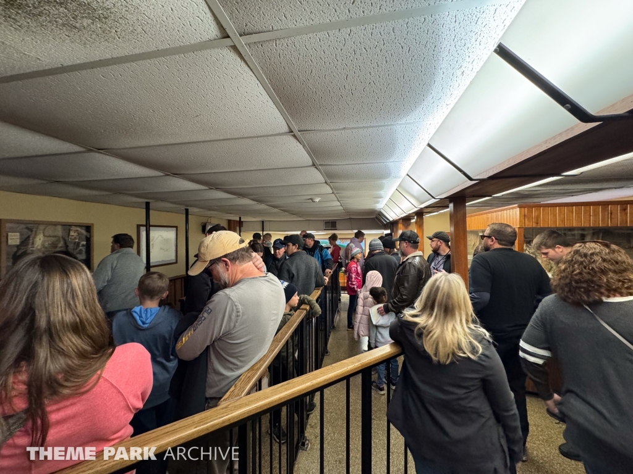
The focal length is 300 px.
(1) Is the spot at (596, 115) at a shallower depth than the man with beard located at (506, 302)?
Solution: yep
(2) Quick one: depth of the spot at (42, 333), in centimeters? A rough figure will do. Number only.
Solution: 86
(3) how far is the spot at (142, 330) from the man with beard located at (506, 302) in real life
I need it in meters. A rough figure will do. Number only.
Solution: 2.32
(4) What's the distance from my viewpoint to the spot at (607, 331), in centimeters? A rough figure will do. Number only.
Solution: 123
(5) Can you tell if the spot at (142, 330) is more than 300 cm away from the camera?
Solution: nope
